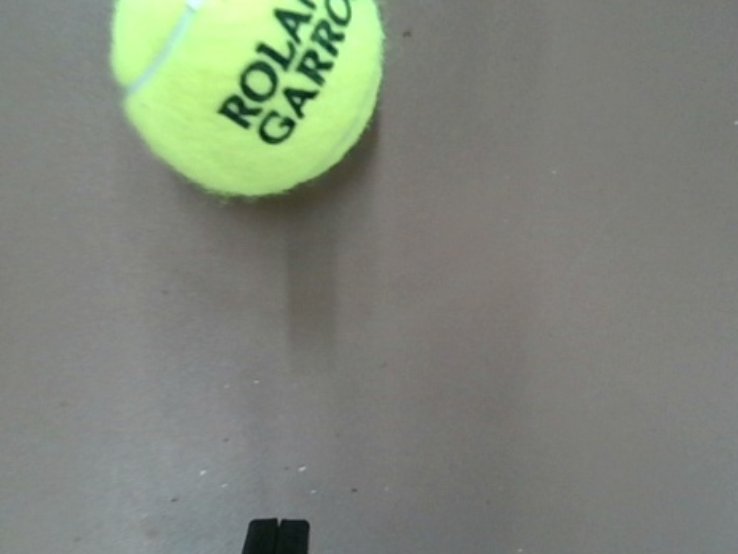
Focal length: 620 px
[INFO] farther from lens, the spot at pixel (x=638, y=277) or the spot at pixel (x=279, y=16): The spot at pixel (x=638, y=277).
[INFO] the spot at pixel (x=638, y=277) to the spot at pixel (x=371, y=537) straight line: 14.0 cm.
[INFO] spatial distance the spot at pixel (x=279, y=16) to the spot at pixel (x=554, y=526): 21.9 cm.
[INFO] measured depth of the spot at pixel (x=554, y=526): 25.0 cm.
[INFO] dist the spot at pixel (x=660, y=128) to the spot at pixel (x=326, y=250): 12.3 cm.
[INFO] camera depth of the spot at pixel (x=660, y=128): 22.4 cm.
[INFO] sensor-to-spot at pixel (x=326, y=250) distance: 20.9 cm.
